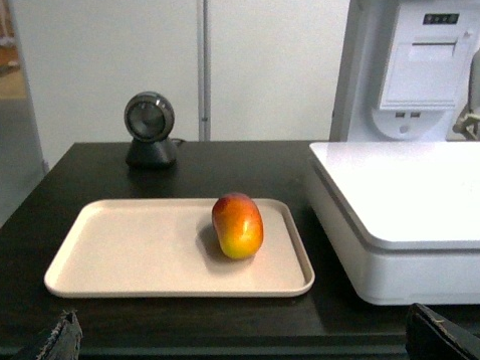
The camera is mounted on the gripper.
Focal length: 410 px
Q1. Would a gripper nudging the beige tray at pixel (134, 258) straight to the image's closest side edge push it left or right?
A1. left

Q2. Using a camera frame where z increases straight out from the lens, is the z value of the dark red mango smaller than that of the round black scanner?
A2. yes

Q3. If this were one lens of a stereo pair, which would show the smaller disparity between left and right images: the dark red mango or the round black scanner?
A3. the round black scanner

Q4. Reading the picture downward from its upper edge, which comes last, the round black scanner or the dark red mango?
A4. the dark red mango

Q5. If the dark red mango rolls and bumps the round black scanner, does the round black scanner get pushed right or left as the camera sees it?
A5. left

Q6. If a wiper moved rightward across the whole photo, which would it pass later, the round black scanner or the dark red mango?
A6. the dark red mango

